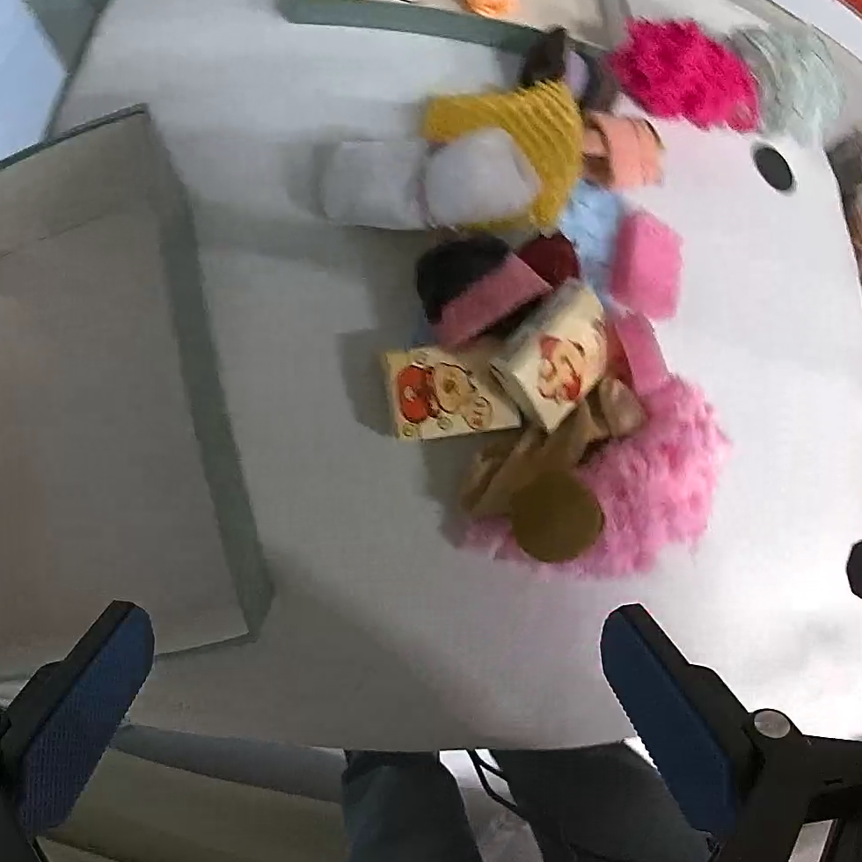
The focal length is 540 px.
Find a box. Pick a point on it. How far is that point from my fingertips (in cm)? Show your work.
Where the fingertips would meet: at (373, 592), depth ≈ 13.1 cm
Box: at (440, 391), depth ≈ 30.2 cm
Ahead = object depth - fingertip depth = 30.2 - 13.1 = 17.1 cm
Right of the fingertips ≈ 3.7 cm
Down from the fingertips ≈ -6.8 cm
Distance = √(ahead² + right² + down²) = √(17.1² + 3.7² + (-6.8)²) = 18.8 cm
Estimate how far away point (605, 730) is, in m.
0.321
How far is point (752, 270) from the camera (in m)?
0.349
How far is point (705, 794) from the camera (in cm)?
6.1
